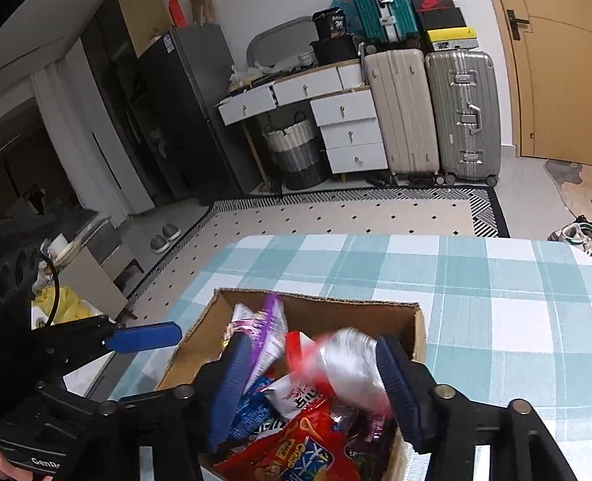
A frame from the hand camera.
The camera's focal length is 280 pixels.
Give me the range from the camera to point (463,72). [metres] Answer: approx. 1.12m
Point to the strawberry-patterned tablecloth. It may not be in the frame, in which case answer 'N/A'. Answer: N/A
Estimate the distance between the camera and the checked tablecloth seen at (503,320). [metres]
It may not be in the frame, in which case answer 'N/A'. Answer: approx. 0.24m
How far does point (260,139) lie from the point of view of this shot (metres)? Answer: approx. 2.16m
